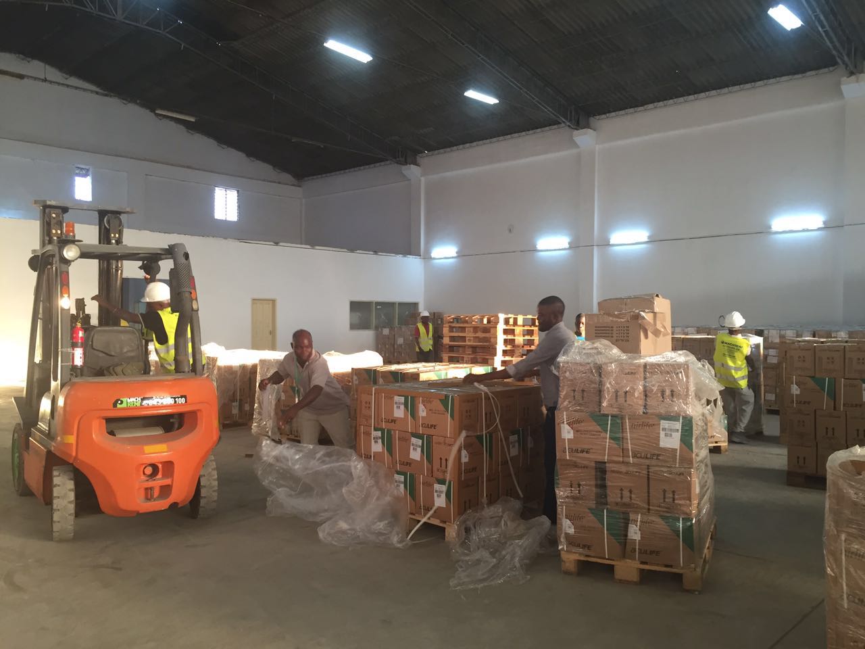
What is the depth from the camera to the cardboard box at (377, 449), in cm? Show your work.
Opposite edges: (386, 429), (386, 467)
Actual size parallel to the image plane: about 31.8 cm
Apparent size = 467 - 429 = 38 px
Focal length: about 660 px
Distance from the camera = focal length * actual size / apparent size = 660 * 31.8 / 38 = 552.3 cm
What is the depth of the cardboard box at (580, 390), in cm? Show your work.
Opposite edges: (579, 362), (579, 412)
Actual size parallel to the image plane: about 33.3 cm
Apparent size = 412 - 362 = 50 px
Distance from the camera = focal length * actual size / apparent size = 660 * 33.3 / 50 = 439.6 cm
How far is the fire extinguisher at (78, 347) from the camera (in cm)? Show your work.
Opposite edges: (78, 321), (78, 368)
Actual size parallel to the image plane: about 34.6 cm
Apparent size = 368 - 321 = 47 px
Distance from the camera = focal length * actual size / apparent size = 660 * 34.6 / 47 = 485.9 cm
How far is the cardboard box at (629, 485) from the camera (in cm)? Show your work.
Opposite edges: (627, 465), (627, 509)
Actual size parallel to the image plane: about 28.9 cm
Apparent size = 509 - 465 = 44 px
Distance from the camera = focal length * actual size / apparent size = 660 * 28.9 / 44 = 433.5 cm
